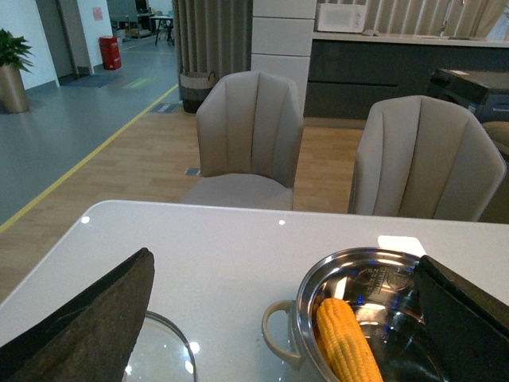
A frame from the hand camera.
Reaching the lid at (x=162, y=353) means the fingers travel 13.7 centimetres to the left, 34.4 centimetres down and 19.7 centimetres forward.
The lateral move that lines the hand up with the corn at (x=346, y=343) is 9.2 centimetres to the right.
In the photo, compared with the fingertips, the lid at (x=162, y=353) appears lower.
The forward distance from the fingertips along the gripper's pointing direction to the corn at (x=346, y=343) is 14.1 centimetres.
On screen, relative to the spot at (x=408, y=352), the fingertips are higher.
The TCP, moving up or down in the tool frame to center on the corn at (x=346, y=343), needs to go 24.2 centimetres down.
